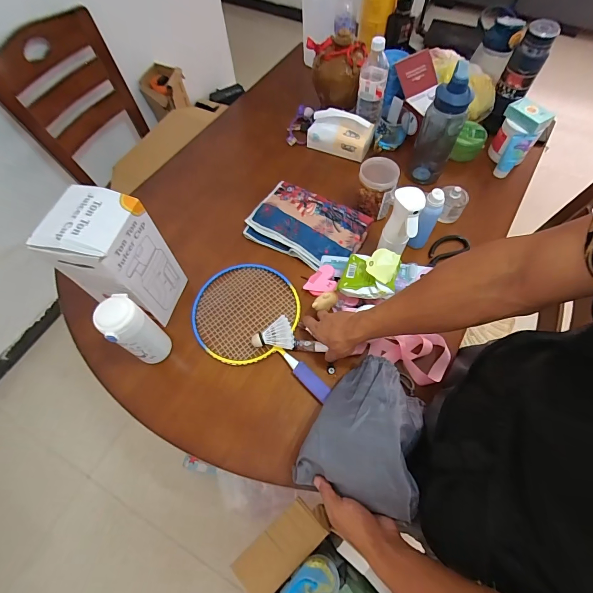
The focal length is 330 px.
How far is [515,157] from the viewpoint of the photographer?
2.691 feet

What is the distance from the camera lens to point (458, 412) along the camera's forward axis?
0.437 metres

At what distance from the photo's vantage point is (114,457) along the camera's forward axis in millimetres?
1351

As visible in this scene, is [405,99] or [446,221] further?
[405,99]

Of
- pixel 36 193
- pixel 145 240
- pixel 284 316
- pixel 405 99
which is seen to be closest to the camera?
pixel 145 240

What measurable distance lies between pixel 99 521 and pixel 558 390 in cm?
149.9

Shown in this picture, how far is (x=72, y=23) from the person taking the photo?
1034 mm

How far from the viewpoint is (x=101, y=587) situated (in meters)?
1.146

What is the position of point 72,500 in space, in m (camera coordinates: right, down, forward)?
(-0.844, 0.768, 1.253)

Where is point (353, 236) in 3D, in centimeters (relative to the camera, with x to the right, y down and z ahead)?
(12.9, -13.6, 75.7)

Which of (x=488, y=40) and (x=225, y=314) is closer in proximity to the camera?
(x=225, y=314)

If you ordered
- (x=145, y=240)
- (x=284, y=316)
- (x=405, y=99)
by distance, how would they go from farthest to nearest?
(x=405, y=99) → (x=284, y=316) → (x=145, y=240)

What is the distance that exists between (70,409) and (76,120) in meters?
1.196

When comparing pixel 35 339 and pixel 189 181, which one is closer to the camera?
pixel 189 181

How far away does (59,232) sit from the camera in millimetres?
467

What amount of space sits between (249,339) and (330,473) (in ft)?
0.957

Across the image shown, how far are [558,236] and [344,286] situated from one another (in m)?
0.378

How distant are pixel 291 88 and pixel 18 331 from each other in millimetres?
1469

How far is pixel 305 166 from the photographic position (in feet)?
3.017

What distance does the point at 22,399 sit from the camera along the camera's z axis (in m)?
1.434

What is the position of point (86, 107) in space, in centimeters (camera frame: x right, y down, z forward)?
(-73.4, -66.0, 116.2)

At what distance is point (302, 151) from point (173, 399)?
2.358ft

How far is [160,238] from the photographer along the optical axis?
0.595 meters
